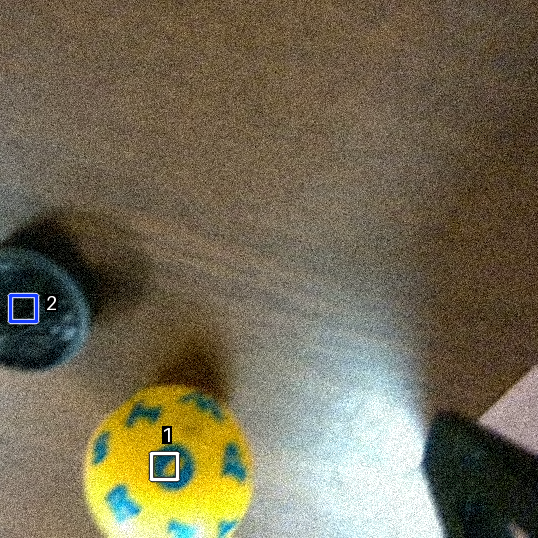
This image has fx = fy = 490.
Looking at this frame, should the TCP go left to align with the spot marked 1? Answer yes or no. yes
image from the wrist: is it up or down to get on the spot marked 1 down
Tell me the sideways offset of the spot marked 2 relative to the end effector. left: 6.3 centimeters
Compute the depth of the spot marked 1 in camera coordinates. 16.5 centimeters
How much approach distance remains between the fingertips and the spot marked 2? 8.5 centimeters
